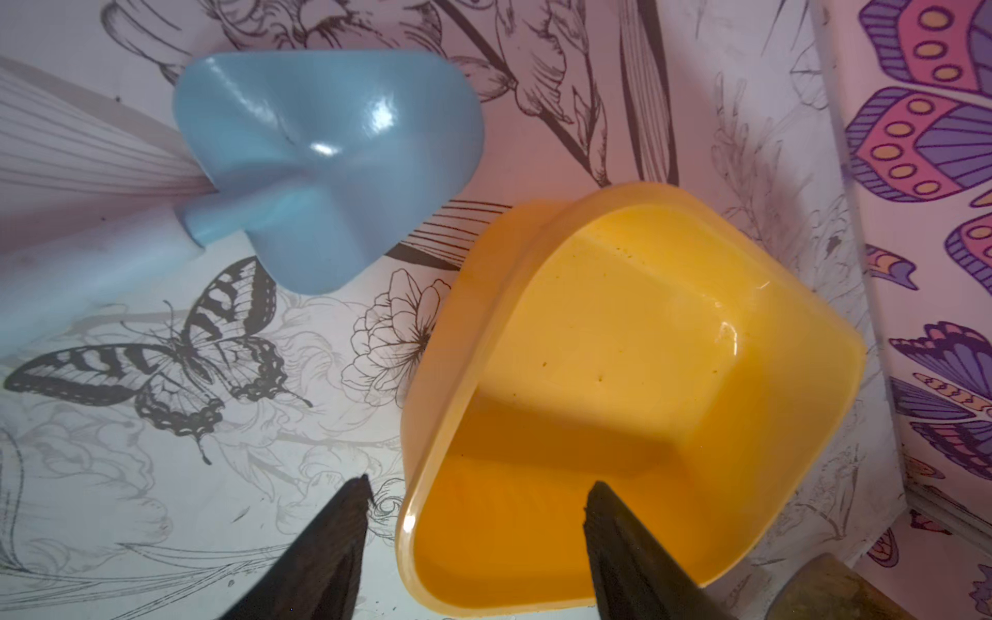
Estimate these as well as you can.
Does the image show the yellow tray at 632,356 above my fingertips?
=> yes
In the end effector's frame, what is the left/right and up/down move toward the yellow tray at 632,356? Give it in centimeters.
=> right: 9.6 / down: 3.8
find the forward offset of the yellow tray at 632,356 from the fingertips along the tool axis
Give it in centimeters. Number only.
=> 12.0
